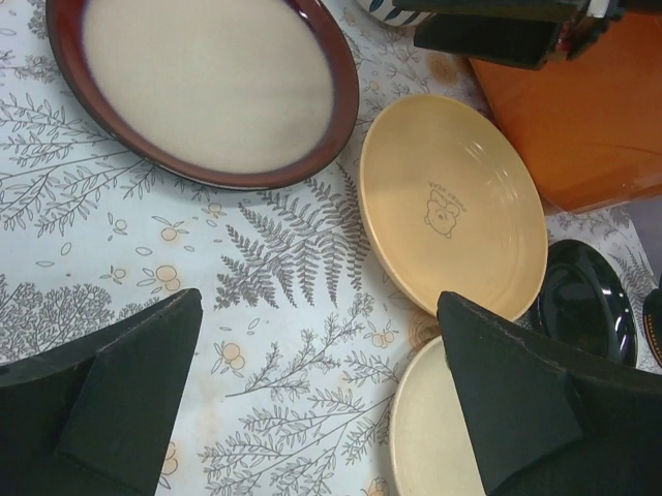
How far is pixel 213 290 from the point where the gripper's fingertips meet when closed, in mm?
116

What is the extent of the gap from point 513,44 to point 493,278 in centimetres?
18.1

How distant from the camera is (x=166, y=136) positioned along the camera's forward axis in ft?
0.839

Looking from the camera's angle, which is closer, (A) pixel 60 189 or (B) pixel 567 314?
(A) pixel 60 189

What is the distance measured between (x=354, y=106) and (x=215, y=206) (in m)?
0.129

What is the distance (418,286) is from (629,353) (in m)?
0.257

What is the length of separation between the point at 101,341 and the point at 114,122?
17.3cm

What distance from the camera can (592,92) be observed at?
0.309m

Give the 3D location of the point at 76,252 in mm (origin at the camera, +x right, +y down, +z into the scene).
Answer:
(-133, 0, 217)

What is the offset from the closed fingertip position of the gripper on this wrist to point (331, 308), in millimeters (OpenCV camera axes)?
(7, 21, 130)

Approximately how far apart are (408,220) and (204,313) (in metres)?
0.173

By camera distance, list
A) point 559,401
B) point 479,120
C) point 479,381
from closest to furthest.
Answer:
point 559,401 < point 479,381 < point 479,120

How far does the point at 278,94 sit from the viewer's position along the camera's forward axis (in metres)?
0.304

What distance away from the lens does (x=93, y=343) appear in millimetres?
93

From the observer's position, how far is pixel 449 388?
302 millimetres

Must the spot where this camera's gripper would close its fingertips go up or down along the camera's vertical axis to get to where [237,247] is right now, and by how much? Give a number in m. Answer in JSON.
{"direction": "up", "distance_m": 0.021}

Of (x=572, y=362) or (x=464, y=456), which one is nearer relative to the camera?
(x=572, y=362)

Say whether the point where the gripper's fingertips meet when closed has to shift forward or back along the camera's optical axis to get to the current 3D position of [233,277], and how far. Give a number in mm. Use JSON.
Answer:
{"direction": "forward", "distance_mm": 104}

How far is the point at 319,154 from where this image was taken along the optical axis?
0.286 m

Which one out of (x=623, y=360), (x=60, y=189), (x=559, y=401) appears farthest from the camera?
(x=623, y=360)

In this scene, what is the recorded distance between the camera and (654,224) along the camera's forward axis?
50.9 centimetres

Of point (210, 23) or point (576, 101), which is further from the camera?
point (576, 101)

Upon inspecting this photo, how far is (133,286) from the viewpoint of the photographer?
226mm

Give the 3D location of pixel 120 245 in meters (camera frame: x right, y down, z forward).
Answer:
(-0.115, -0.004, 0.228)

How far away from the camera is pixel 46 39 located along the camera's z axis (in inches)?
9.38

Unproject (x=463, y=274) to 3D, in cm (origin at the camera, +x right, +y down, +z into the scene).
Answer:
(11.7, 1.9, 33.6)

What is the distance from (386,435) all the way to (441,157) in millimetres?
232
